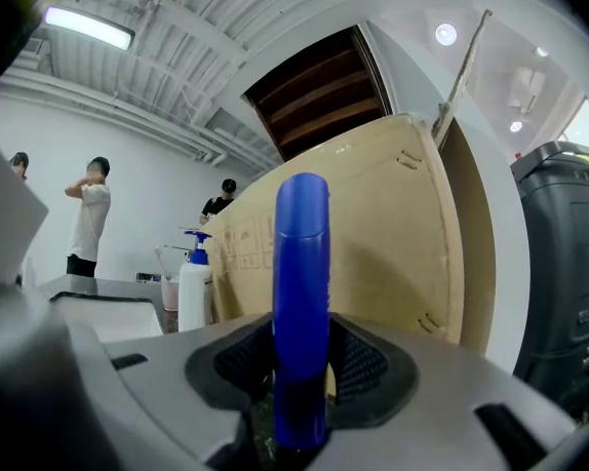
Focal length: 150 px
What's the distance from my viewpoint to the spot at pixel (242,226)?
0.221 m
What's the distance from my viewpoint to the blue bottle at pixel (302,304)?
0.068 m
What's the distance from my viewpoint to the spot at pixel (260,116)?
1.557 m
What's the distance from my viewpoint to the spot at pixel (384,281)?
0.103 m
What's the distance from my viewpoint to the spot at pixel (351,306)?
0.119 m
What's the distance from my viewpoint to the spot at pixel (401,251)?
0.096 m
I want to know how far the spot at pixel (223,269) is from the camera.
0.274 m
